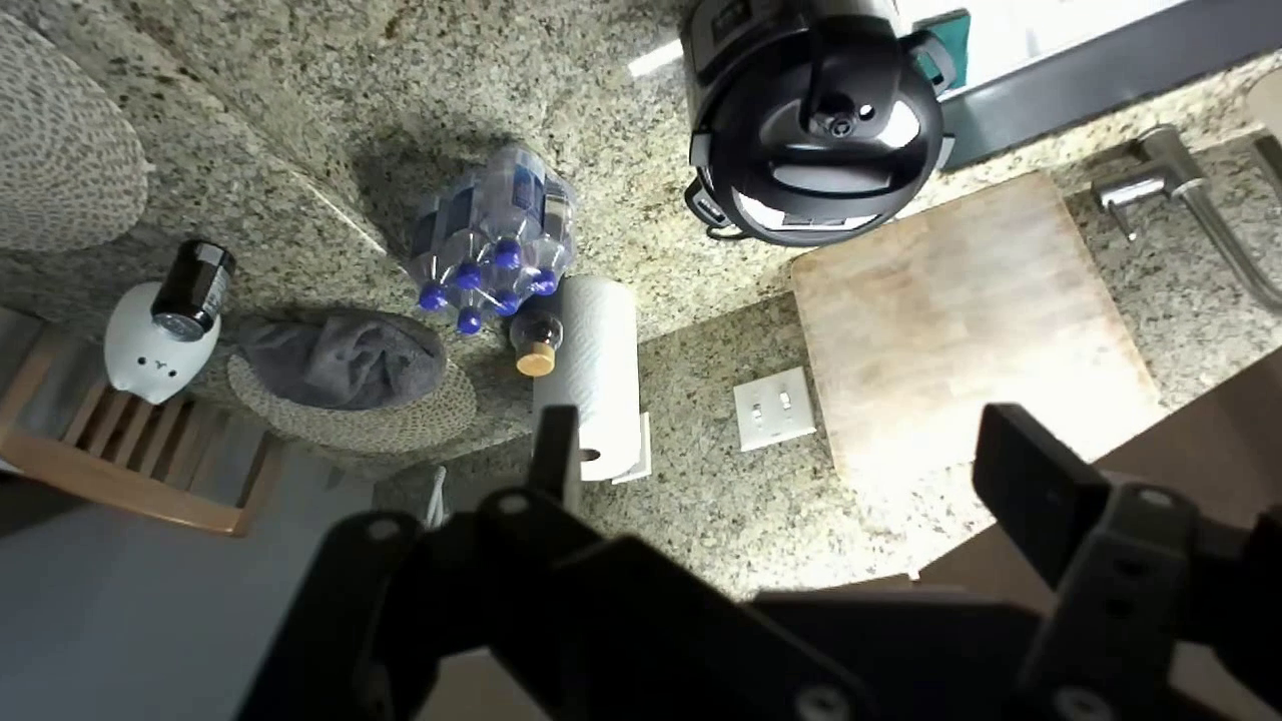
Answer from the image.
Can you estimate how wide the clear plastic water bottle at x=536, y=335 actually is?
Roughly 0.066 metres
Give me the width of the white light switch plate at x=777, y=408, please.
Roughly 0.114 metres
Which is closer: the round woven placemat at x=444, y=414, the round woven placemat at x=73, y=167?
The round woven placemat at x=73, y=167
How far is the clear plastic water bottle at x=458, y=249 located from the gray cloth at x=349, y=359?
Roughly 0.264 metres
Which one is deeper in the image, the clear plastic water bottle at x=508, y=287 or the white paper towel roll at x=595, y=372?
The white paper towel roll
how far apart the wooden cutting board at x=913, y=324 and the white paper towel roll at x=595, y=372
Roughly 0.455 metres
